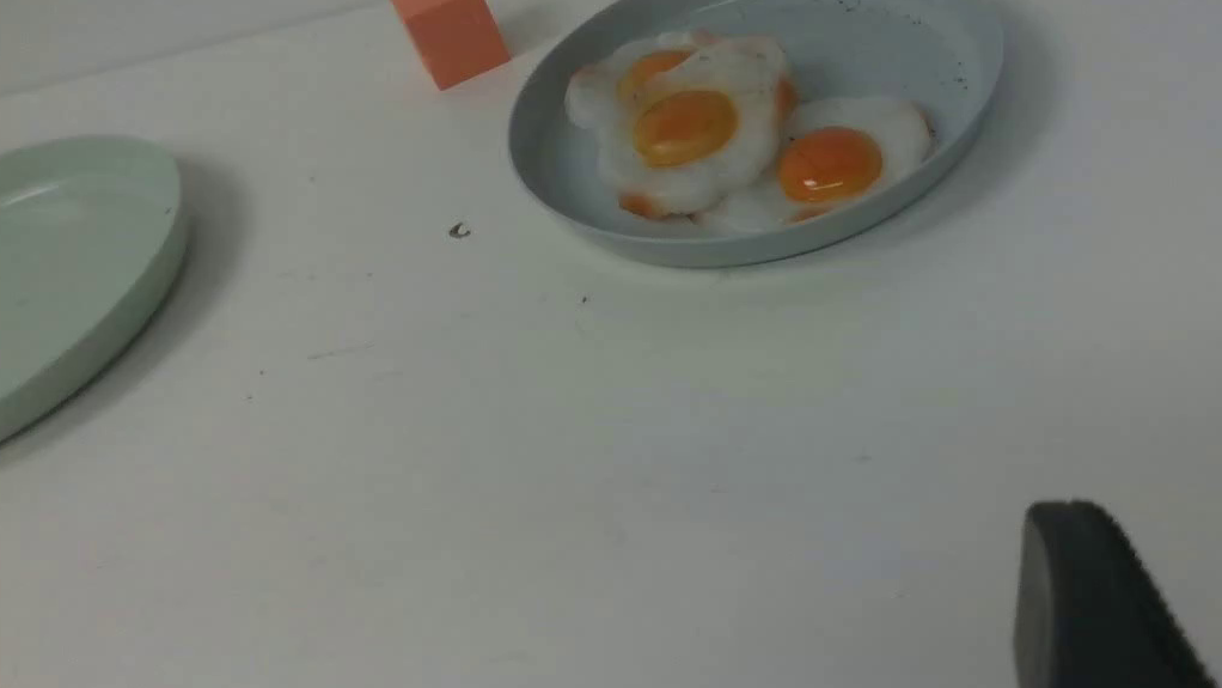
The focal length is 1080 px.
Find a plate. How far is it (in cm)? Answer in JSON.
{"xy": [885, 24], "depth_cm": 44.0}
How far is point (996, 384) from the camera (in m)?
0.300
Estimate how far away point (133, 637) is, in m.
0.306
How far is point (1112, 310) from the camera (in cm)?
30.9
